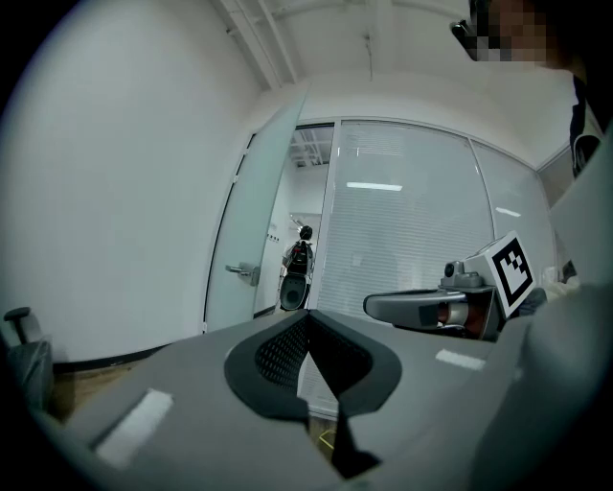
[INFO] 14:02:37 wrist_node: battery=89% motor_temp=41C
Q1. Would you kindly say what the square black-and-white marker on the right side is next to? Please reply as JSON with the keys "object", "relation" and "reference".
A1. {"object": "square black-and-white marker", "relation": "next to", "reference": "grey gripper"}

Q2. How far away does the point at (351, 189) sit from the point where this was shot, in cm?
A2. 86.4 centimetres

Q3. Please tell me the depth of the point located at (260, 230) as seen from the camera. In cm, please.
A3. 54.8 centimetres

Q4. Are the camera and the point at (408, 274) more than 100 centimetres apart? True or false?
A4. false

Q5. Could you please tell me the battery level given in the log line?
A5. 89%

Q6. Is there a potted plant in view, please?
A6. No, there isn't.

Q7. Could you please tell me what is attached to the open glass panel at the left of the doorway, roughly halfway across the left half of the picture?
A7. A metal door handle

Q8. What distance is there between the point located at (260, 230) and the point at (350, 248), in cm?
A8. 51.0 centimetres

